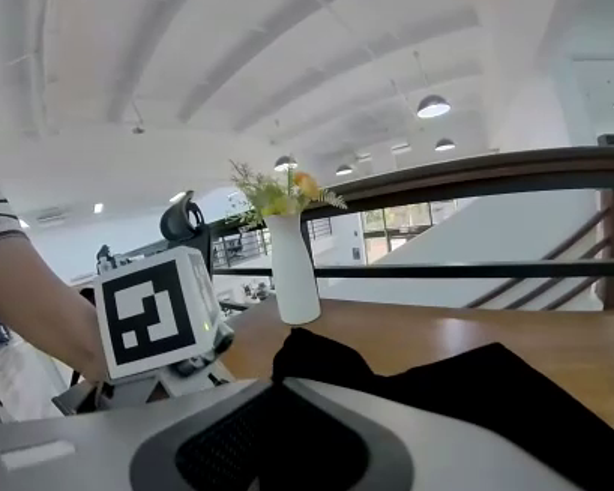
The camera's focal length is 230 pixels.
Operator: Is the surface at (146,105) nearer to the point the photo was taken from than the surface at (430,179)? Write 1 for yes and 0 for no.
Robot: 0
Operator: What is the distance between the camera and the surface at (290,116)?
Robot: 4.76 metres
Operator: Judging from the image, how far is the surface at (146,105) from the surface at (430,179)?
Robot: 4.44 metres
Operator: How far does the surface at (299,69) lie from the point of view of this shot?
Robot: 3.49 metres
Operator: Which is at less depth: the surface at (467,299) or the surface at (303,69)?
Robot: The surface at (467,299)
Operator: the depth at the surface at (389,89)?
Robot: 3.97 metres
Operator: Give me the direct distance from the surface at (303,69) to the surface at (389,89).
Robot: 1.70 metres
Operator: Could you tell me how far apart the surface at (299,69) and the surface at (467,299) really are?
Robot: 4.16 metres
